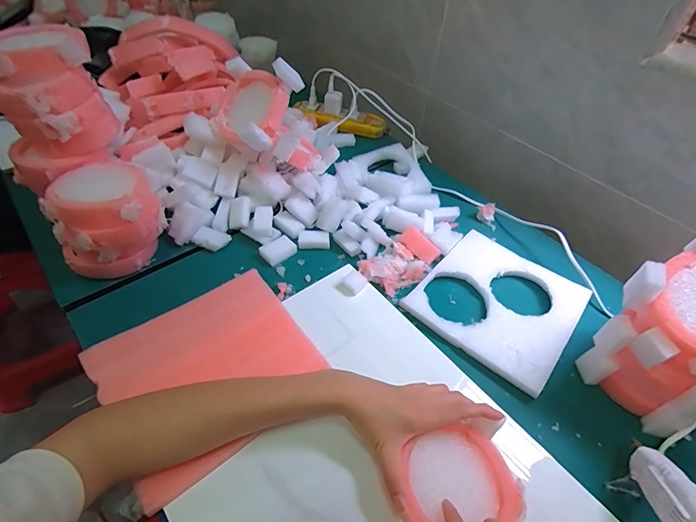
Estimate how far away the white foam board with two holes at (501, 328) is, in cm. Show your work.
Opposite edges: (432, 268), (565, 347)
Actual span ≈ 19.5 cm
Apparent span = √((565 − 432)² + (347 − 268)²) = 155 px
Focal length ≈ 390 px
Depth = focal length × actual span ÷ apparent span = 390 × 19.5 ÷ 155 = 49.1 cm
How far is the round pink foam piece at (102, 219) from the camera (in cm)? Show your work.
Opposite edges: (82, 166), (133, 273)
Actual span ≈ 14.3 cm
Apparent span = √((133 − 82)² + (273 − 166)²) = 119 px
Depth = focal length × actual span ÷ apparent span = 390 × 14.3 ÷ 119 = 46.9 cm
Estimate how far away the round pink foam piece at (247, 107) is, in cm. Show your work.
Opposite edges: (243, 74), (243, 147)
Actual span ≈ 10.1 cm
Apparent span = 147 − 74 = 73 px
Depth = focal length × actual span ÷ apparent span = 390 × 10.1 ÷ 73 = 54.0 cm
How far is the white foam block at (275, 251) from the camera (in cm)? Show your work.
Opposite edges: (263, 259), (293, 242)
Actual span ≈ 4.7 cm
Apparent span = √((293 − 263)² + (259 − 242)²) = 34 px
Depth = focal length × actual span ÷ apparent span = 390 × 4.7 ÷ 34 = 53.9 cm
